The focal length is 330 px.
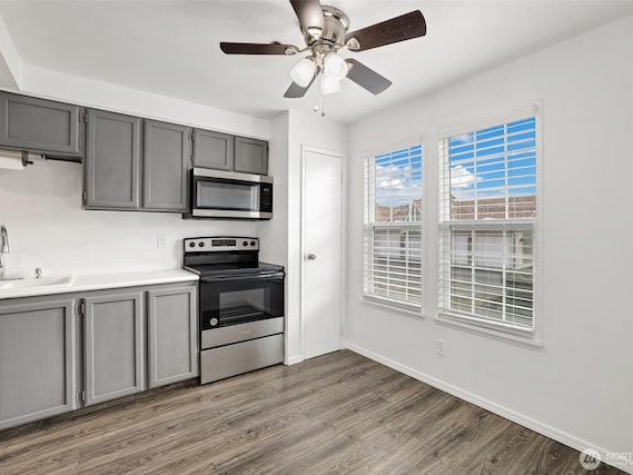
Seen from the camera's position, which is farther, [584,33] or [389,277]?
[389,277]

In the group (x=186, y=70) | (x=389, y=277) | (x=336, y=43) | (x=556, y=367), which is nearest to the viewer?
(x=336, y=43)

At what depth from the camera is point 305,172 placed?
326cm

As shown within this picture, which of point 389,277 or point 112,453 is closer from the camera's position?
point 112,453

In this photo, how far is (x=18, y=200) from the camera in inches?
101

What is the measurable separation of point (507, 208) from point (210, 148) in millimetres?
2577

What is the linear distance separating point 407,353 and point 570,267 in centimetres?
151

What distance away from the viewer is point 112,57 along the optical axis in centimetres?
225

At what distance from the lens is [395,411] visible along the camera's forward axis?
2.35 m

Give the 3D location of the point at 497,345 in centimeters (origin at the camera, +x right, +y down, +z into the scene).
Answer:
(130, 77, 229)

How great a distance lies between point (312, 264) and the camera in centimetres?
331

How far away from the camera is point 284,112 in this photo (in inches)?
127

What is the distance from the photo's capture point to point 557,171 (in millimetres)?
1984

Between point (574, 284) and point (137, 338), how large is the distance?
2996 mm

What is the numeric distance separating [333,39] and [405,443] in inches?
92.5

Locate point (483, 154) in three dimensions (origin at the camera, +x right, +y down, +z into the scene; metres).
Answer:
(1.24, -0.62, 2.38)

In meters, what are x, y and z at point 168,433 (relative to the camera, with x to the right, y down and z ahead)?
(-0.95, 1.26, 2.13)

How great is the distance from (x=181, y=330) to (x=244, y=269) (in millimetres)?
719

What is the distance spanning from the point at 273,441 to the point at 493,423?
4.85 ft

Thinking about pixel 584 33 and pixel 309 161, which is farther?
pixel 309 161

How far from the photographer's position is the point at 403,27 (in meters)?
1.40

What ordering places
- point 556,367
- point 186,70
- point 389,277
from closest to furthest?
1. point 556,367
2. point 186,70
3. point 389,277

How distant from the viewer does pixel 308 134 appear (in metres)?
3.29
